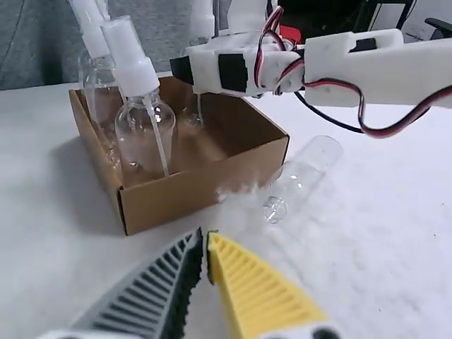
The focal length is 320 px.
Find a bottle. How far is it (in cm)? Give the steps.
Pixel: (145, 123)
Edges: (129, 17), (153, 179)
Size in the image = sqrt((153 - 129)^2 + (179 - 17)^2) = 164 px
Physical size ≈ 10.7 cm
Depth = focal length * physical size / size in the image = 320 * 10.7 / 164 = 20.9 cm
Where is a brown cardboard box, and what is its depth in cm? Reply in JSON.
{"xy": [229, 146], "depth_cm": 34.9}
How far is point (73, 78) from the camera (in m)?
0.429
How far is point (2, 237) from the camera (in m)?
0.241
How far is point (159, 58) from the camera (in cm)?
45.4
